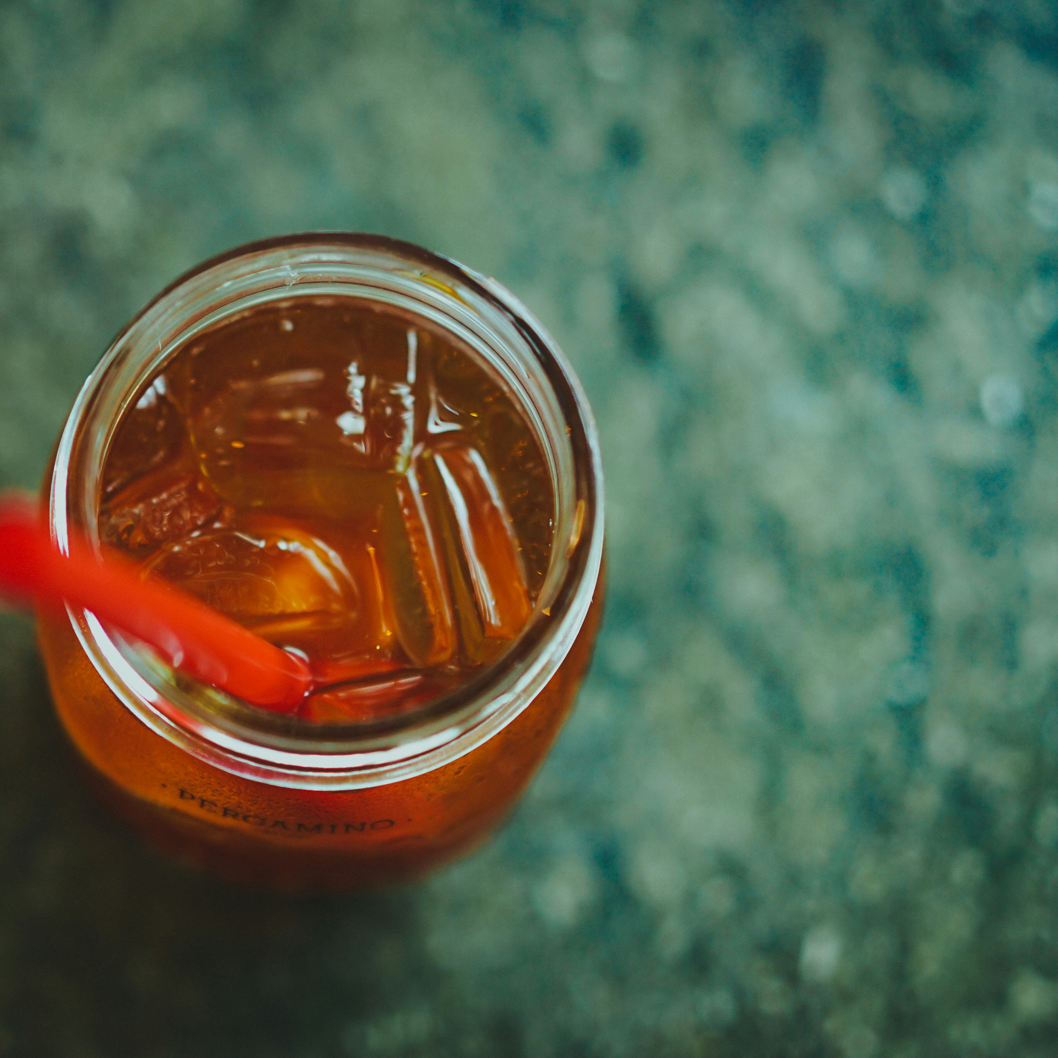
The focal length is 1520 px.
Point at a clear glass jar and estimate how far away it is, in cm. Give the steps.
Position in the image: (299, 763)
Edges: (282, 882), (389, 239)
Apparent span = √((389 - 282)² + (882 - 239)²) = 652 px
Real span ≈ 8.8 cm
Distance from the camera = focal length × real span / apparent span = 1520 × 8.8 / 652 = 20.5 cm
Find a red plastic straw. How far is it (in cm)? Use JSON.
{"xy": [122, 602], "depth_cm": 17.7}
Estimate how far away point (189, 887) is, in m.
0.289
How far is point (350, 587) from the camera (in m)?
0.221
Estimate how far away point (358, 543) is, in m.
0.224
